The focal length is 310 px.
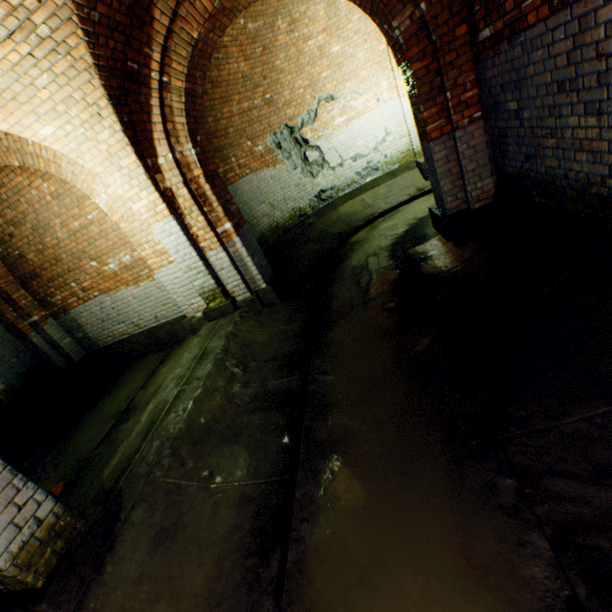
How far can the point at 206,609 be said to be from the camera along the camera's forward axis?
6.66 feet

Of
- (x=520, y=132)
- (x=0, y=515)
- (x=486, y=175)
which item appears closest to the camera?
(x=0, y=515)

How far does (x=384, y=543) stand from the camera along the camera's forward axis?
2.04 meters

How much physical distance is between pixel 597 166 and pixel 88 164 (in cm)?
582

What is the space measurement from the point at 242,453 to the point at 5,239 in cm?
657

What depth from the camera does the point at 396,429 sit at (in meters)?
2.71

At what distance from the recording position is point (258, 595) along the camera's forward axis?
1999 millimetres

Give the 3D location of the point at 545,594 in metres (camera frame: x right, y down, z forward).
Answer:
(1.23, 1.47, 1.57)

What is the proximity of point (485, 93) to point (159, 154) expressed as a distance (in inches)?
174

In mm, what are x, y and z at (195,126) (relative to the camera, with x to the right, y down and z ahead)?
(-1676, -2721, 4645)

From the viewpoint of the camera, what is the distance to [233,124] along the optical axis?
689 centimetres

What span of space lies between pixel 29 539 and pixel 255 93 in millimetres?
8214

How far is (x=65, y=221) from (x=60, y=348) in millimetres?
3003

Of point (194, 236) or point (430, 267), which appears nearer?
point (430, 267)

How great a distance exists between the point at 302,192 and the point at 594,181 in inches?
270

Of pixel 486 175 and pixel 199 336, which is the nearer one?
pixel 486 175

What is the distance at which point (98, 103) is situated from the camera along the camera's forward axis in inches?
149

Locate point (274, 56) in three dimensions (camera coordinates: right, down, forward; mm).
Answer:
(-694, -5562, 6832)

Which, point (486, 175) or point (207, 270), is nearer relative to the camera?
point (486, 175)

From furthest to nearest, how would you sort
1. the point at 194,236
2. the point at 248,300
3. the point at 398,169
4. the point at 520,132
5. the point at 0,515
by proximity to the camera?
the point at 398,169 → the point at 248,300 → the point at 194,236 → the point at 520,132 → the point at 0,515

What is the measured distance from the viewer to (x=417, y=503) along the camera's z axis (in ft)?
7.08

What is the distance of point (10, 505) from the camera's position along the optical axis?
2062 mm

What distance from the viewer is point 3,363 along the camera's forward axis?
6.32 metres
